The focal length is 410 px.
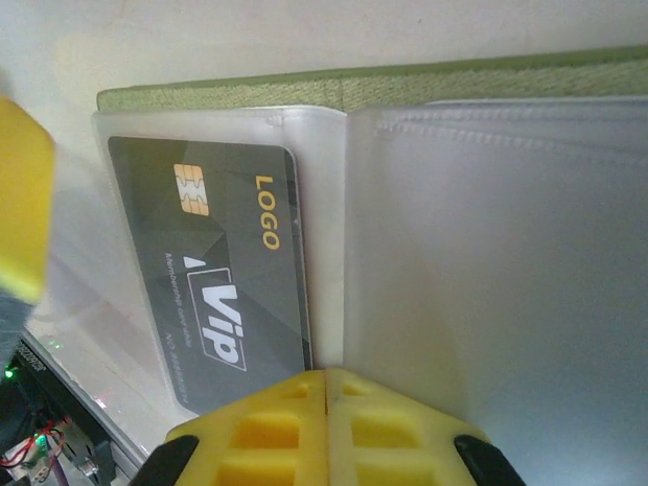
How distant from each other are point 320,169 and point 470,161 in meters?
0.030

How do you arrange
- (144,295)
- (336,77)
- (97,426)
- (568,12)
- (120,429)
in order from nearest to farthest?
(568,12), (336,77), (144,295), (120,429), (97,426)

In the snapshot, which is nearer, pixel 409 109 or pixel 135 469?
pixel 409 109

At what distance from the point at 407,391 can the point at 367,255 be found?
32 mm

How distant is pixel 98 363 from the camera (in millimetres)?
219

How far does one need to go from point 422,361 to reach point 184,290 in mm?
76

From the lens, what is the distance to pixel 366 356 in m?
0.092

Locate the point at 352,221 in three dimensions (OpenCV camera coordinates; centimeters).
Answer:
(0.6, -0.4, 8.1)

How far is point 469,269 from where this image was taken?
0.230 feet

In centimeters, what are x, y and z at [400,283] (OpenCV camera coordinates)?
(1.5, 0.8, 7.9)

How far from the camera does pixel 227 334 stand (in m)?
0.118

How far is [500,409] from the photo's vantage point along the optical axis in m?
0.076

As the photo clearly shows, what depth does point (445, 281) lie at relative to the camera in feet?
0.241

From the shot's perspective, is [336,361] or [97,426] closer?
[336,361]

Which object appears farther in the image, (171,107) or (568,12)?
(171,107)

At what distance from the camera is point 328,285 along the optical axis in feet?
0.302

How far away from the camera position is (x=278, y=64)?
0.264 ft

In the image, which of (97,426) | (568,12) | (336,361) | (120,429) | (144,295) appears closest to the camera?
(568,12)

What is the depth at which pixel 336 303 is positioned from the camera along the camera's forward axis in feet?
0.305

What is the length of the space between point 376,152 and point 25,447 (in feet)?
1.227

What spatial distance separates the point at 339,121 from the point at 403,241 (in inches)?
0.99

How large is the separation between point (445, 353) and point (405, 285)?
0.050ft

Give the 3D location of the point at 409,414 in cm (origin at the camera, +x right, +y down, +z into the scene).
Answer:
(1.5, 3.0, 7.1)
